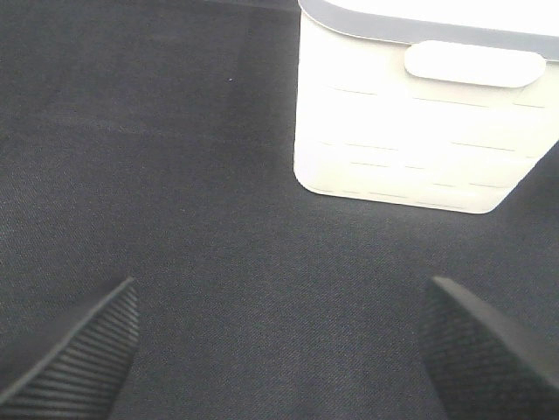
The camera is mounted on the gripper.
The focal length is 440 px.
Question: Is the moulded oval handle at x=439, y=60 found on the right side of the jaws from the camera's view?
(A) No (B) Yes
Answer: B

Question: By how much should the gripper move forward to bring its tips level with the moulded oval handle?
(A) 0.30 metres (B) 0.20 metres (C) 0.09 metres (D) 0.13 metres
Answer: B

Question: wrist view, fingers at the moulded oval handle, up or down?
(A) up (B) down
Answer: A

